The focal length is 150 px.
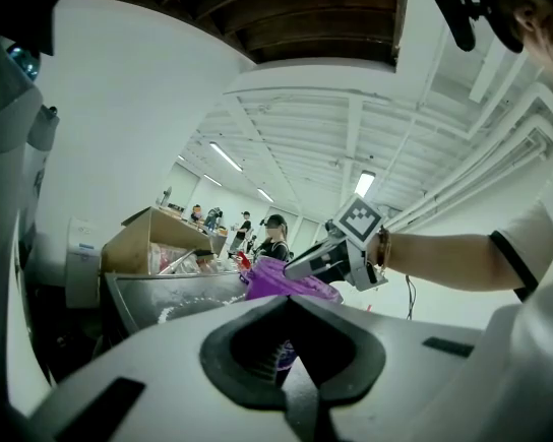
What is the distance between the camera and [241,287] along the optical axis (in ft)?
1.692

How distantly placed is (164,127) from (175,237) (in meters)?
0.790

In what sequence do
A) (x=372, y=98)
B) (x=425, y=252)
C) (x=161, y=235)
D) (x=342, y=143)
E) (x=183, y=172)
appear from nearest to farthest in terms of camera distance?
(x=425, y=252)
(x=161, y=235)
(x=372, y=98)
(x=342, y=143)
(x=183, y=172)

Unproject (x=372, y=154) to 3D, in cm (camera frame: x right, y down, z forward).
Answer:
(132.7, -92.7, 181.1)

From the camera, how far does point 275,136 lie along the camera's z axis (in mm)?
2441

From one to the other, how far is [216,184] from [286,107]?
3623 mm

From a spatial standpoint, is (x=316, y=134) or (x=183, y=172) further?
(x=183, y=172)

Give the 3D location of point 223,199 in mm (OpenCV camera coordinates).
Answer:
(-1664, -662, 4658)

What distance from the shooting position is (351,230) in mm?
215

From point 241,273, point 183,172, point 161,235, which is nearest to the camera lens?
point 241,273

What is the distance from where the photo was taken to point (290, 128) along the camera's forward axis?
210.4 cm

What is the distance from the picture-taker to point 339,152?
2.092 m

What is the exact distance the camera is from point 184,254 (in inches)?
31.98

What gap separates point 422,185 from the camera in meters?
1.723

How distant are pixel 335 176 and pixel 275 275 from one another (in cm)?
299.8

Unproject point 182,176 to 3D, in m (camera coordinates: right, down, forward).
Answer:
(-2.918, -1.372, 4.300)

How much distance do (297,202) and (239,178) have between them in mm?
1821

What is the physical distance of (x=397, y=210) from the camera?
272.0 cm

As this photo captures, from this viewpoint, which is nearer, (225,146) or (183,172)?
(225,146)

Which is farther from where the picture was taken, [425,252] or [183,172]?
[183,172]

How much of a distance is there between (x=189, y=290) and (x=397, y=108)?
1603mm

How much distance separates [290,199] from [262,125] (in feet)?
7.838

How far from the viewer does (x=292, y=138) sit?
2318 mm
